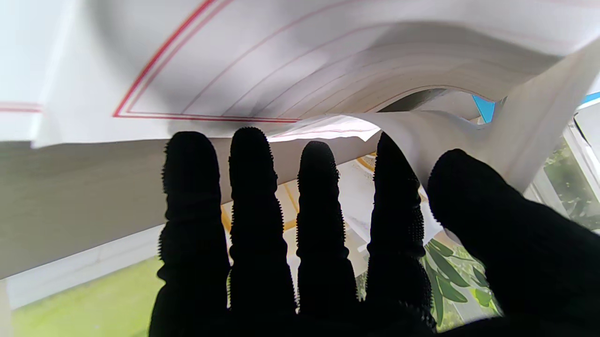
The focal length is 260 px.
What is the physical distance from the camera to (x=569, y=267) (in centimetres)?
4.8

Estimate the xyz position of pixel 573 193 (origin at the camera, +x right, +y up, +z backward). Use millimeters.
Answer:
(833, -86, -783)

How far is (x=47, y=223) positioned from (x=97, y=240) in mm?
115

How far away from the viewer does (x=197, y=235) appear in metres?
0.081

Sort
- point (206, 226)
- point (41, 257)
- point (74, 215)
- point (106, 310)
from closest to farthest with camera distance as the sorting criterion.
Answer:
point (206, 226)
point (74, 215)
point (41, 257)
point (106, 310)

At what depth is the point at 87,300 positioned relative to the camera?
276 millimetres

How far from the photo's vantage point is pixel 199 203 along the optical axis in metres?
0.081

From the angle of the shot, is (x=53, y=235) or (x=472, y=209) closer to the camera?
(x=472, y=209)

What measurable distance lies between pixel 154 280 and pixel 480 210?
1.163 feet

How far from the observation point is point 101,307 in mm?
278

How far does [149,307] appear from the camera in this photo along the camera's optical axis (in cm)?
29.2

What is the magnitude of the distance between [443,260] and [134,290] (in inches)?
19.61

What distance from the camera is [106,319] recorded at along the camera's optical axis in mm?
274

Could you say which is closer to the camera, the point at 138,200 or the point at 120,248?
the point at 138,200

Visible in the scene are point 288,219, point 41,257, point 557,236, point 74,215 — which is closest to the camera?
point 557,236

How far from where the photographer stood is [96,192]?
0.164 metres

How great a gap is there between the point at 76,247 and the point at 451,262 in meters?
0.575

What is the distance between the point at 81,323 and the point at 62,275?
55 mm

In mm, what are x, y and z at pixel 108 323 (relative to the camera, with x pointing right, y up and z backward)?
(-215, -171, -274)

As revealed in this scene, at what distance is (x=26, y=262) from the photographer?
0.234 m

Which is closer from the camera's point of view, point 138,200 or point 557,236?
point 557,236

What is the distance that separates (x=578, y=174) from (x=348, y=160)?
2.644 ft

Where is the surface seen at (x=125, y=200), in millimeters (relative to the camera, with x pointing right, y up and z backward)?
(-140, -26, -197)
